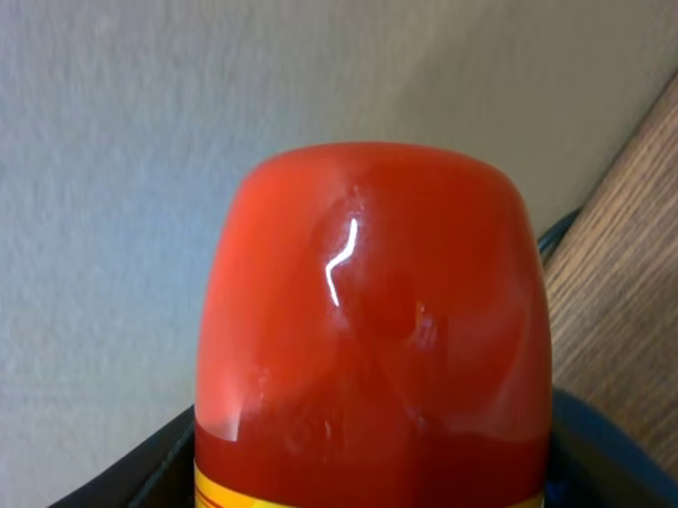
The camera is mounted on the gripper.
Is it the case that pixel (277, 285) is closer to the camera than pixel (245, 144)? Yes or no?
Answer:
Yes
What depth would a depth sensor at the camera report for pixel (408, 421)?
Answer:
Roughly 6.1 cm
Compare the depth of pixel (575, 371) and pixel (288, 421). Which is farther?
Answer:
Pixel (575, 371)
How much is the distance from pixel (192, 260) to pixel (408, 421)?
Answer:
Roughly 11.1 cm
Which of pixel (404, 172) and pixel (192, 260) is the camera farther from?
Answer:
Pixel (192, 260)
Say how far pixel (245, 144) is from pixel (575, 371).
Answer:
Roughly 16.1 cm
